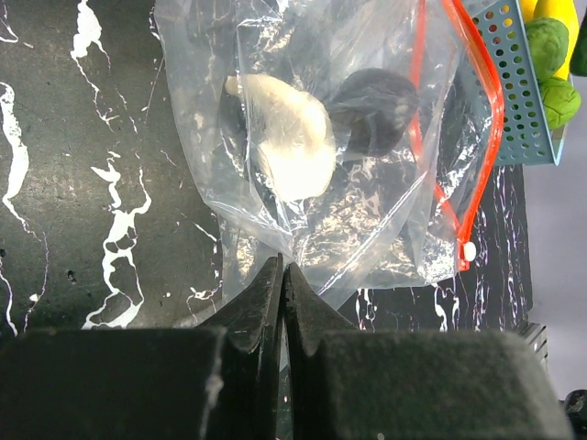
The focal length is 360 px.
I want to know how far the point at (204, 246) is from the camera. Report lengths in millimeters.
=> 211 mm.
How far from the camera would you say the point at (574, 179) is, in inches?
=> 24.9 in.
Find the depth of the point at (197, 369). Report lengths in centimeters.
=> 3.3 cm.
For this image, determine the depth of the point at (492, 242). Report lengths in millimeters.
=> 535 mm.
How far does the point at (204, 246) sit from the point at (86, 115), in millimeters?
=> 91 mm.
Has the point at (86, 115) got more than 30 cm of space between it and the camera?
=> No.
